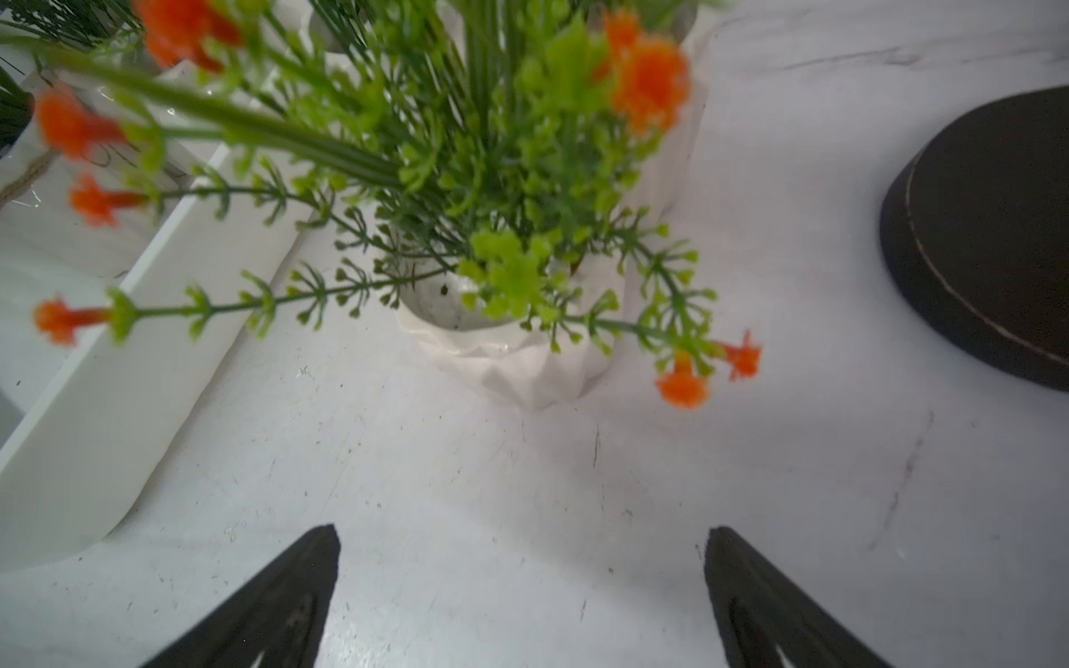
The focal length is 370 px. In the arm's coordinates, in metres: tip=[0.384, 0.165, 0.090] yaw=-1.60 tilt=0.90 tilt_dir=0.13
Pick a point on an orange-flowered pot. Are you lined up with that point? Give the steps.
Orange-flowered pot: pixel (521, 371)
Where the gripper would land if it went straight down: (552, 533)
Gap right in the image ≈ -0.002 m
Gap up in the image ≈ 0.046 m
Image right, in the arm's axes = (cos(yaw), sin(yaw)) = (cos(-1.60), sin(-1.60)) = (-0.029, -1.000)
Image up, in the arm's axes = (-sin(yaw), cos(yaw)) = (1.000, -0.029)
Move = gap right × image right + gap up × image up = -0.002 × (-0.029, -1.000) + 0.046 × (1.000, -0.029) = (0.046, 0.001) m
Goal = tip + move = (0.384, 0.165) + (0.046, 0.001) = (0.430, 0.166) m
Length of the move = √(0.046² + 0.001²) = 0.046 m
Lined up (within 0.02 m)? 0.046 ≥ 0.02, so no
